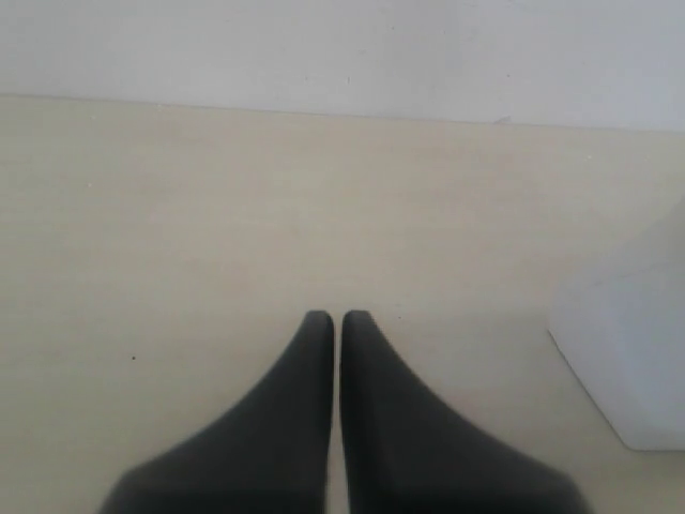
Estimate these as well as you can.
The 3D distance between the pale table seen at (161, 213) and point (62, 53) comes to 27.2 centimeters.
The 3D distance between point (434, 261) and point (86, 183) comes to 32.5 centimeters.
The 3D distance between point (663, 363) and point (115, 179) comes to 46.0 centimeters.
